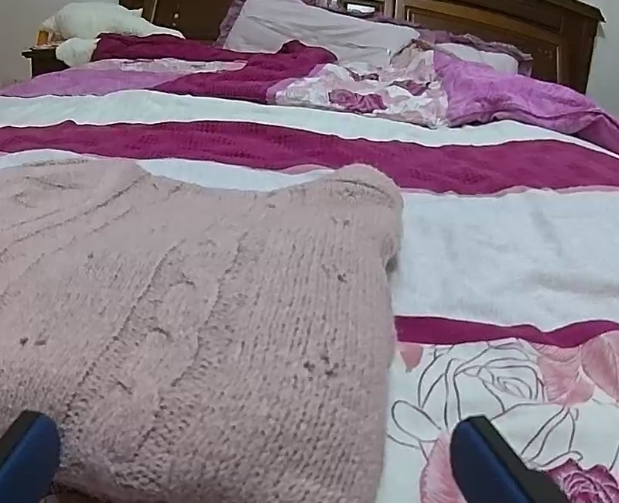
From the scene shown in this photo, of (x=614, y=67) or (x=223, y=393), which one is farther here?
(x=614, y=67)

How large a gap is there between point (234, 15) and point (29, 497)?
1.880 metres

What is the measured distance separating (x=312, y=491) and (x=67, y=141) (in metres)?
0.506

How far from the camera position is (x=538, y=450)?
0.498 ft

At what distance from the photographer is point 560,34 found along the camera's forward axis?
168.2 centimetres

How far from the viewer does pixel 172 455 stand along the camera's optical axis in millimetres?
89

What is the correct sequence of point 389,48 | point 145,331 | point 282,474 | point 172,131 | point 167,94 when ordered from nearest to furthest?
1. point 282,474
2. point 145,331
3. point 172,131
4. point 167,94
5. point 389,48

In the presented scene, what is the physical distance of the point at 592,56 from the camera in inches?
68.01

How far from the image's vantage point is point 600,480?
13.9cm

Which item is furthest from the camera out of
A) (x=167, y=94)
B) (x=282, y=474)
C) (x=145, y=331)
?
(x=167, y=94)

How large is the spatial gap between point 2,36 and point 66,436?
2.640 metres

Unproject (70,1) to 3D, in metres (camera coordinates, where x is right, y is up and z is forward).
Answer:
(-1.093, 1.223, 1.830)

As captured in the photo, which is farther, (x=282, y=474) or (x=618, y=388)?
(x=618, y=388)

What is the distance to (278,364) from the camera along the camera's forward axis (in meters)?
0.111

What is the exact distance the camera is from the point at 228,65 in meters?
1.383

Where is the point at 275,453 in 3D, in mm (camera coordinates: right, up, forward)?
(-6, -41, 91)

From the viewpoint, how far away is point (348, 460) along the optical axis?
9.5cm

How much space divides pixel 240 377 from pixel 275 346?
14 mm

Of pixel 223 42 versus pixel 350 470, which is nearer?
pixel 350 470

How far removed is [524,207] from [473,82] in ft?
1.317

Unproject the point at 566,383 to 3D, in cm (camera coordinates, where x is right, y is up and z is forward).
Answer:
(11.7, -5.6, 18.4)

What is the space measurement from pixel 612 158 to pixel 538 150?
11.6 cm

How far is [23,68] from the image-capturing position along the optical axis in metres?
1.986
